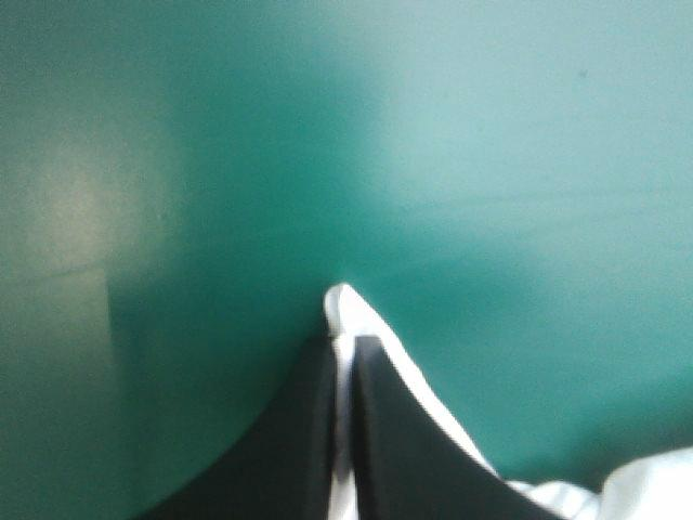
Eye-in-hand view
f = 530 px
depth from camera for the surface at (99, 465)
Depth: 128 millimetres.
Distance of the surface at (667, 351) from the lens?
Close to 128 millimetres.
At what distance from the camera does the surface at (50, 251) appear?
It's roughly 114 millimetres from the lens.
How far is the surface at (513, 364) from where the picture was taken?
Close to 127 millimetres.
